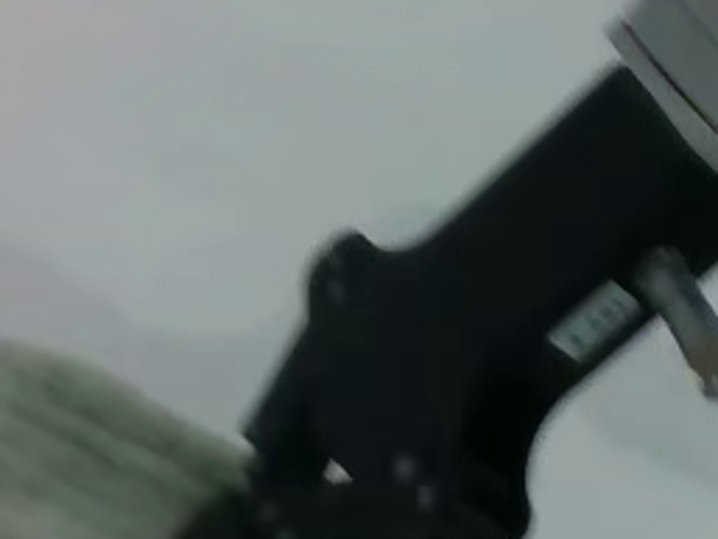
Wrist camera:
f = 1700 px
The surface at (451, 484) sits 30.4 centimetres from the camera.
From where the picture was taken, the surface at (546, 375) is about 31.6 centimetres away.
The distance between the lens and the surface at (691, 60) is 29.6 centimetres.
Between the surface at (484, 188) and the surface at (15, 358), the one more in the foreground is the surface at (484, 188).
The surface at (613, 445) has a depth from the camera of 44.4 centimetres.
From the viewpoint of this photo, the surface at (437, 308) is 31.8 centimetres away.
